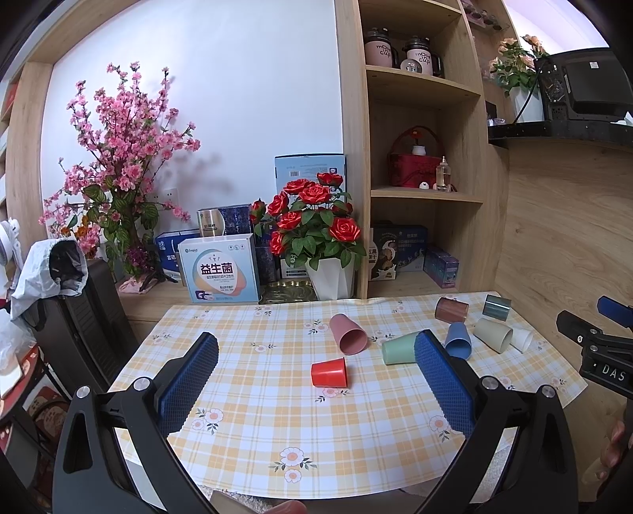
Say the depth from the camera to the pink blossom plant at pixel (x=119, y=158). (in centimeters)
Around 64.8 centimeters.
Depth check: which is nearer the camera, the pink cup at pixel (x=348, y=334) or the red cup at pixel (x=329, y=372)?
The red cup.
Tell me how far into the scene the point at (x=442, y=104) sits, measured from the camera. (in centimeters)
Around 71.6 centimeters.
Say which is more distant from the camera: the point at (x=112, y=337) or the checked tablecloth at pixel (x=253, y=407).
The point at (x=112, y=337).
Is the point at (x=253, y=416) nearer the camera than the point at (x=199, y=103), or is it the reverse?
The point at (x=253, y=416).
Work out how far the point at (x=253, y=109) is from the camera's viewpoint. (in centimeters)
Around 85.5 centimeters.
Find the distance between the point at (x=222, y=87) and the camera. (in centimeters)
Around 80.3 centimeters.
